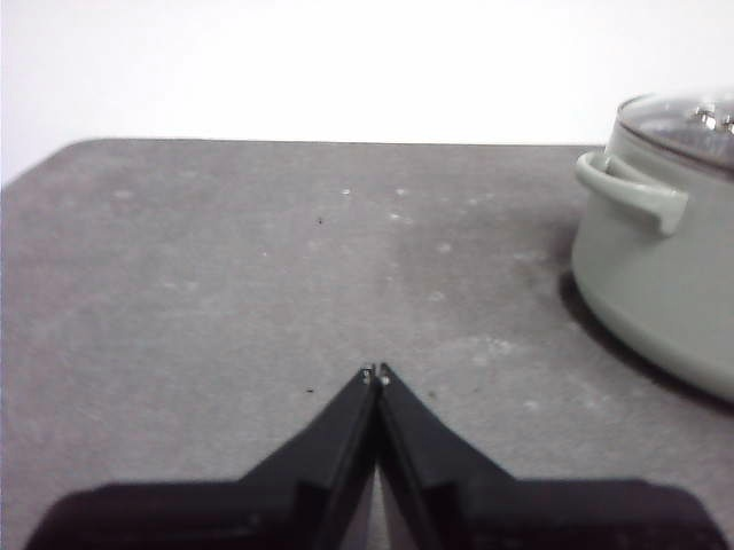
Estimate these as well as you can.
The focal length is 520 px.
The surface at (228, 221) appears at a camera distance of 50.7 centimeters.
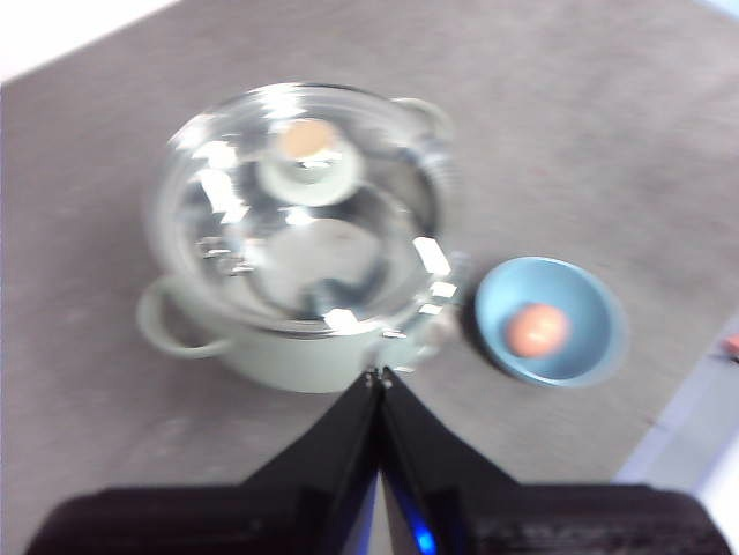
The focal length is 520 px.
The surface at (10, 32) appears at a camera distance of 61.3 centimeters.
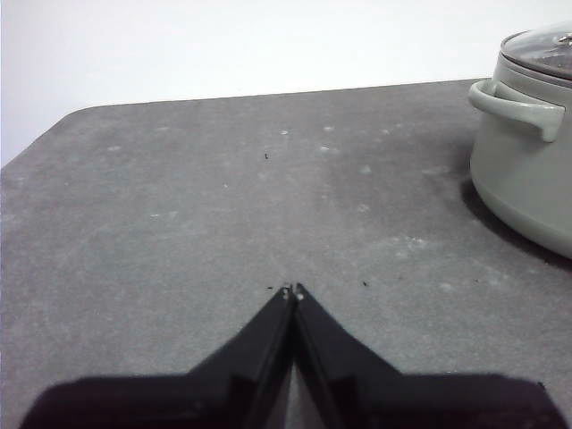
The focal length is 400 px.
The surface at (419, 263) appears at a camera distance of 32.4 centimeters.
